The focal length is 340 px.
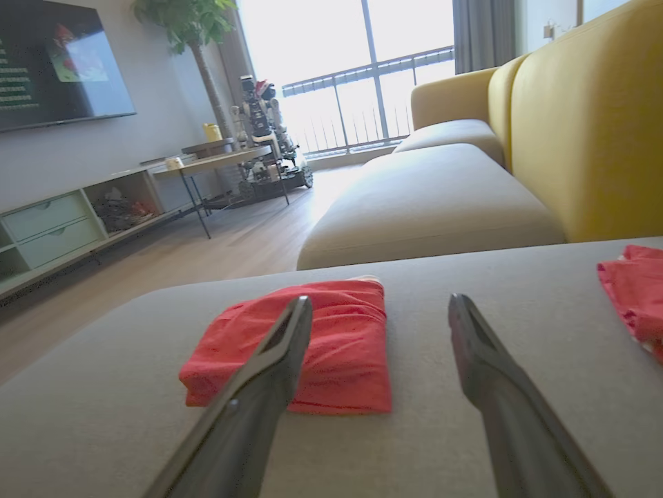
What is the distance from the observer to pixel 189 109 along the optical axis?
348.0cm

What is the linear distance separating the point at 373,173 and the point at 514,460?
123.8 centimetres

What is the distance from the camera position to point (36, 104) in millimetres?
2285

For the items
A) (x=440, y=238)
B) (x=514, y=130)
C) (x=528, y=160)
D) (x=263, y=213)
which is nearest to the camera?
(x=440, y=238)

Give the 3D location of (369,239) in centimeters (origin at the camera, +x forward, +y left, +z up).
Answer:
(73.5, -8.4, 1.9)

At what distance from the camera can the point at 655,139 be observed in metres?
0.458

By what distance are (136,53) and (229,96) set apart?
1.054m

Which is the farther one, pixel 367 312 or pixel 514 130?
pixel 514 130

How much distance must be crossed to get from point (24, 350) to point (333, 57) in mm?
3750

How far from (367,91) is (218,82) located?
158.7cm

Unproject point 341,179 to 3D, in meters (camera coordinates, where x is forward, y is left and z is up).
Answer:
(3.234, -0.102, 0.644)

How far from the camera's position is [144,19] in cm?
313.5

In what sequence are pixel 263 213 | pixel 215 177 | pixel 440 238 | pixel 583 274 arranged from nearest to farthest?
pixel 583 274
pixel 440 238
pixel 263 213
pixel 215 177

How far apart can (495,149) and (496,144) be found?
0.85 inches

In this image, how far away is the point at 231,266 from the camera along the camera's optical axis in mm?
1831

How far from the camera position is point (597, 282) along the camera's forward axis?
1.044 feet

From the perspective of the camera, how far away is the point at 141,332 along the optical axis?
1.622 feet

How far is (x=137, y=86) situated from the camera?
301.8 centimetres

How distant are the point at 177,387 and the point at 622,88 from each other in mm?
707

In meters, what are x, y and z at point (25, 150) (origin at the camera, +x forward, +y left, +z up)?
(2.269, 1.866, 0.604)

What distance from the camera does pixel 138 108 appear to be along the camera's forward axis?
300.1 cm

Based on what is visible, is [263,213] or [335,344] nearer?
[335,344]

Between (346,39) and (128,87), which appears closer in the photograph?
(128,87)
